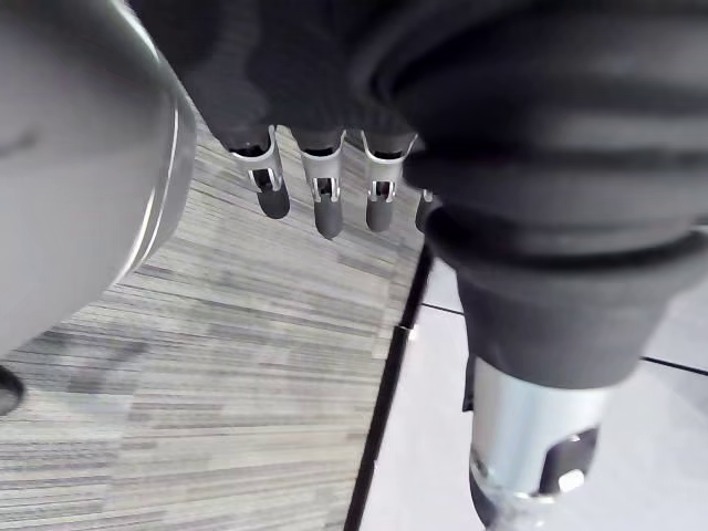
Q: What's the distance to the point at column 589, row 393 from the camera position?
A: Around 2.3 inches.
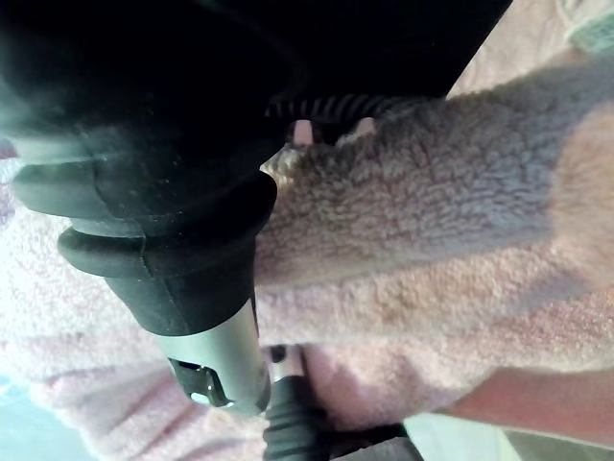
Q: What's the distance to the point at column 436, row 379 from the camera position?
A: Around 6.4 inches.
